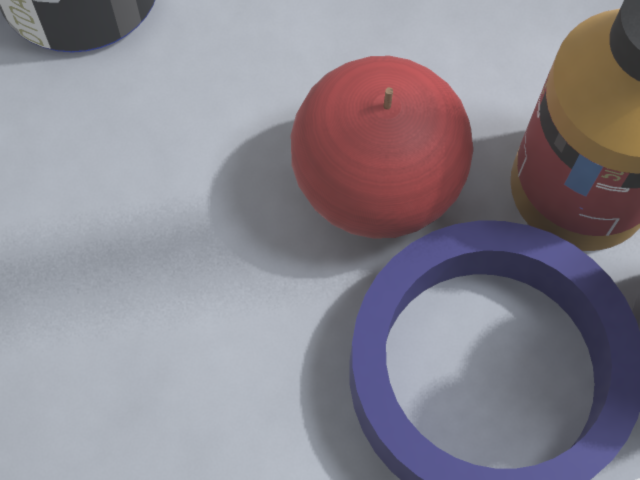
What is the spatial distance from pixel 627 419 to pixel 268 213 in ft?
0.49

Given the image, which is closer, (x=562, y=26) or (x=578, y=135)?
(x=578, y=135)

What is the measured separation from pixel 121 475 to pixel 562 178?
0.593 ft

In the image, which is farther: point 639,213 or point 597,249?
point 597,249

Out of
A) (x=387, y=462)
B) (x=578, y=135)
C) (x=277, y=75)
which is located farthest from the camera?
(x=277, y=75)

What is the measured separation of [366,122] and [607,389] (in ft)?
0.40

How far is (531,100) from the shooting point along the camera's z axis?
1.420 ft

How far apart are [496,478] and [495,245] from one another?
81 mm

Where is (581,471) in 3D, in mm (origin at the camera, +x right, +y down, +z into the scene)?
(85, 75, 354)

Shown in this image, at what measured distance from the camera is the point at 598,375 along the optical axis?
0.38 meters

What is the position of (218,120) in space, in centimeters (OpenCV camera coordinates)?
(-4.0, -4.7, 42.8)

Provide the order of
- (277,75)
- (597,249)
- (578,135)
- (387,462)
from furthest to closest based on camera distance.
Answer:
1. (277,75)
2. (597,249)
3. (387,462)
4. (578,135)

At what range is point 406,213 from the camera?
1.215 ft

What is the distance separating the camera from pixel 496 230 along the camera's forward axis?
386mm

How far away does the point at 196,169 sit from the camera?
42.0 cm

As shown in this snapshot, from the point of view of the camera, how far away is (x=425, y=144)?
362 mm

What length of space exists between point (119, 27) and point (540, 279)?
0.620 ft

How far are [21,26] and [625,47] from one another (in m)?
0.23

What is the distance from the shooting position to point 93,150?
0.42m

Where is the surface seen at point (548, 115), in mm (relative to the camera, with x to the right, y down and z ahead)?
(74, -41, 356)

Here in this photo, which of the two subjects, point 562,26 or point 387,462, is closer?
point 387,462

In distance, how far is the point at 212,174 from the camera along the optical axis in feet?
1.37

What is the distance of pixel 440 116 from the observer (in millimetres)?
367
